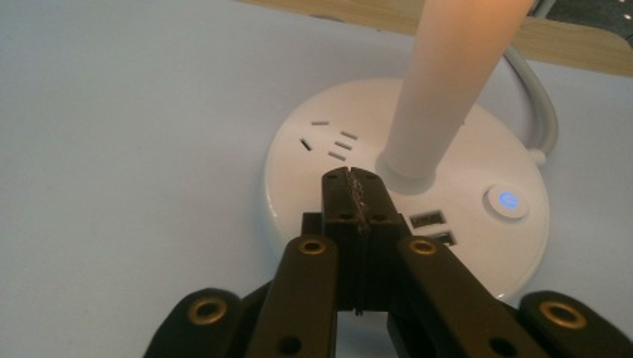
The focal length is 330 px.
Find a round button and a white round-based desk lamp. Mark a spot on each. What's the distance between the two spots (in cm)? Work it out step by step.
Round button: pixel (503, 199), depth ≈ 12.9 cm
White round-based desk lamp: pixel (408, 130), depth ≈ 10.9 cm
Offset in the image plane ≈ 5.0 cm
Depth offset = 12.9 - 10.9 = 2.0 cm
Total distance = sqrt(offset in the image plane^2 + depth offset^2) = sqrt(5.0^2 + 2.0^2) = 5.4 cm
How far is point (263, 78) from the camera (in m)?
0.21
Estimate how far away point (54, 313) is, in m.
0.13
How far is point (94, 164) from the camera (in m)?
0.17
